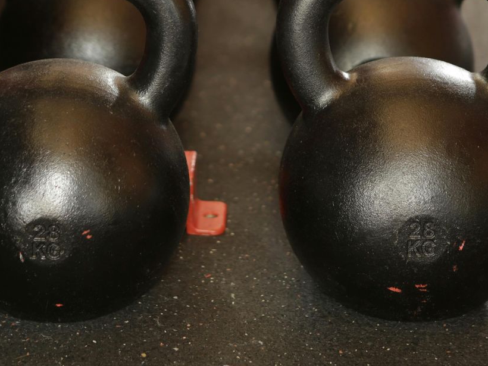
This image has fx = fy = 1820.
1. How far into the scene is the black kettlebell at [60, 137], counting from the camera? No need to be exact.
129 cm
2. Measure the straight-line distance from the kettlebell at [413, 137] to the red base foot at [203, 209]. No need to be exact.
28 cm
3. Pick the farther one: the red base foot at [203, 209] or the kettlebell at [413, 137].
the red base foot
